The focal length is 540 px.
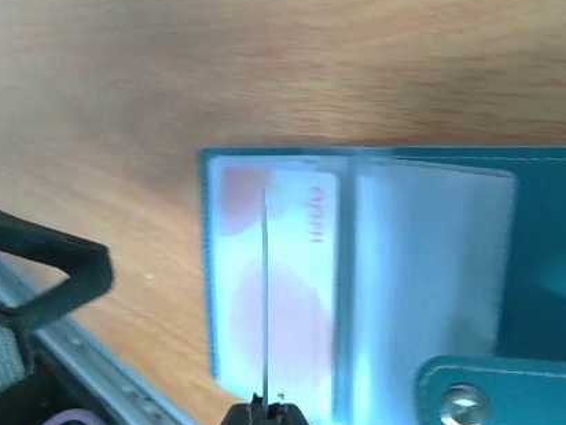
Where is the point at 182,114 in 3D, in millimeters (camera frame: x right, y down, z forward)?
(-46, -44, 246)

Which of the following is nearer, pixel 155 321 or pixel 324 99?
pixel 324 99

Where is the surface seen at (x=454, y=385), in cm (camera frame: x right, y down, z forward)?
(3.7, 3.8, 11.8)

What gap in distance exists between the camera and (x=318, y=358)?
182 mm

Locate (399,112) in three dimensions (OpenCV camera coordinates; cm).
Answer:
(3.4, -2.9, 16.2)

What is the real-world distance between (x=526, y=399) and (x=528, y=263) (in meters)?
0.03

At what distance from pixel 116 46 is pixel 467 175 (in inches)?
8.62

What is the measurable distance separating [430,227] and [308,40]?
84 millimetres

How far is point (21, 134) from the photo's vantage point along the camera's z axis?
41.0 cm

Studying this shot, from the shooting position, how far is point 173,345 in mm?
277

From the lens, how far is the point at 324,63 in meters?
0.18

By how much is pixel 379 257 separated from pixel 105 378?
0.910 ft

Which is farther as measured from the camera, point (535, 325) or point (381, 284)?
point (381, 284)

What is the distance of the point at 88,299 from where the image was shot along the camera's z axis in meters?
0.18

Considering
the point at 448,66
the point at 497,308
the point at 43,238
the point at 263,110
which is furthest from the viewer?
the point at 263,110

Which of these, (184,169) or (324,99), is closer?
(324,99)

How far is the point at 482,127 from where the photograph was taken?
0.14 m

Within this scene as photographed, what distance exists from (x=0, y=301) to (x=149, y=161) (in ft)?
1.00

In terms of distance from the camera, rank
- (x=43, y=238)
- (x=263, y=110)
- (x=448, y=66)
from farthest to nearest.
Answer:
(x=263, y=110), (x=43, y=238), (x=448, y=66)

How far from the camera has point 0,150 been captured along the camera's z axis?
456mm

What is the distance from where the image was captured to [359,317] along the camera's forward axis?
0.16 meters

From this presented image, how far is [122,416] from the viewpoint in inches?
13.06

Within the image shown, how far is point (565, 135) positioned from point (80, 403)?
340 millimetres
